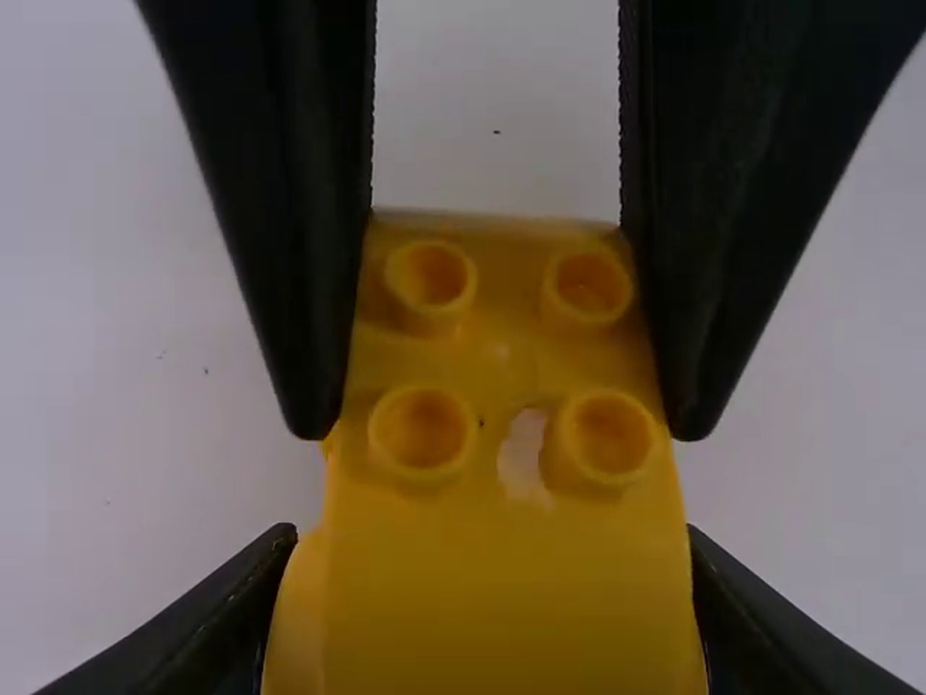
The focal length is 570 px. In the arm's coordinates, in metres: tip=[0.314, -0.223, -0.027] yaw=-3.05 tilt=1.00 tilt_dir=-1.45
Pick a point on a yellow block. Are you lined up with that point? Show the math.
Yellow block: at (499, 543)
Going straight down, the gripper lands at: (478, 558)
Offset right in the image ~ 0.004 m
Offset up in the image ~ -0.006 m (measured in the arm's xy plane; from this camera angle, the point appears above the landing spot)
Image right, in the arm's axes = (cos(yaw), sin(yaw)) = (cos(-3.05), sin(-3.05)) = (-0.996, -0.091)
Image up, in the arm's axes = (-sin(yaw), cos(yaw)) = (0.091, -0.996)
Move = offset right * image right + offset up * image up = 0.004 * (-0.996, -0.091) + (-0.006) * (0.091, -0.996) = (-0.005, 0.006) m
New position = tip + move = (0.314, -0.223) + (-0.005, 0.006) = (0.309, -0.217) m
Distance to move = sqrt((-0.005)**2 + 0.006**2) = 0.008 m
Lined up (within 0.02 m)? 0.008 < 0.02, so yes
